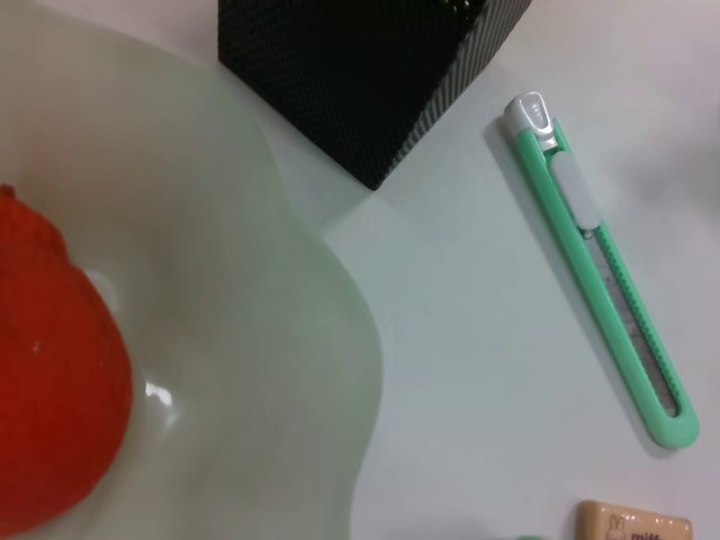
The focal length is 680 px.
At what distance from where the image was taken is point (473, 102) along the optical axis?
0.252m

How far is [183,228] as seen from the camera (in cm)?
19.9

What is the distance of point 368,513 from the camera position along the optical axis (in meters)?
0.206

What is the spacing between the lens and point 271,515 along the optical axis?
18.2 centimetres

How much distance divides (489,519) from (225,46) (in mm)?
171

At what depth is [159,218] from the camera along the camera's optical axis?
199mm

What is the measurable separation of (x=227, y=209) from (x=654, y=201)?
15.7cm

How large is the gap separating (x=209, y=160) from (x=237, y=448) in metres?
0.082

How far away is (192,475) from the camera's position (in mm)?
196

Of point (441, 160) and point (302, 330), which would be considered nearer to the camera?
point (302, 330)

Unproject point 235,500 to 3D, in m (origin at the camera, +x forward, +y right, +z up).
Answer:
(0.188, -0.032, -0.062)

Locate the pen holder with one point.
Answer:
(361, 69)

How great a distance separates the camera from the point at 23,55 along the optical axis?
0.597 ft

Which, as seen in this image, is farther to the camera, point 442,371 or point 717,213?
point 717,213

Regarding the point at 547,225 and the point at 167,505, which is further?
the point at 547,225

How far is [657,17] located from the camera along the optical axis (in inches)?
11.09

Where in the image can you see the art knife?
(596, 258)

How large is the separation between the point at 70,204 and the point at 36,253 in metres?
0.025

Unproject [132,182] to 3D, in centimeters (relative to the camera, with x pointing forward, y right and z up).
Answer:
(19.6, -6.3, 2.6)
